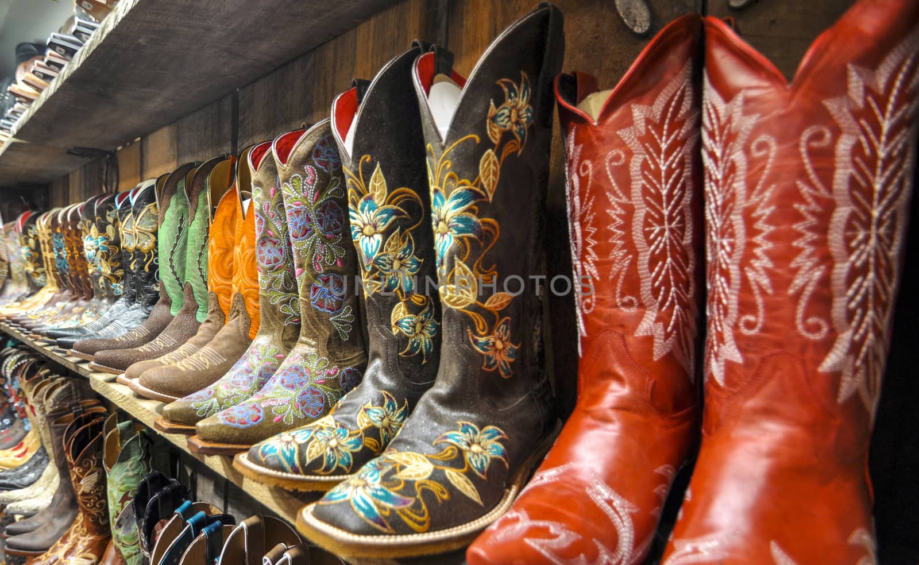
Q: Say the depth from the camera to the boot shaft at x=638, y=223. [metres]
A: 0.480
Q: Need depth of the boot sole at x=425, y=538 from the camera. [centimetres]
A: 44.7
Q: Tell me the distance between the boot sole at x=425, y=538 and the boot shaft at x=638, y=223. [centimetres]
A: 27.9
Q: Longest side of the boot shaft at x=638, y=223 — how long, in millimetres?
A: 285
